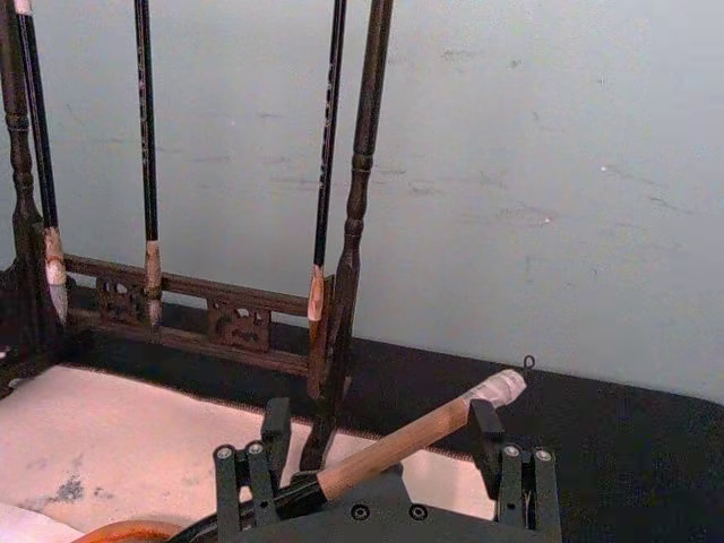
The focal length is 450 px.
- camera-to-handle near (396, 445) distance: 22 cm
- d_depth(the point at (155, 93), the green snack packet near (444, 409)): not in frame
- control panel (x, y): no control panel in this image
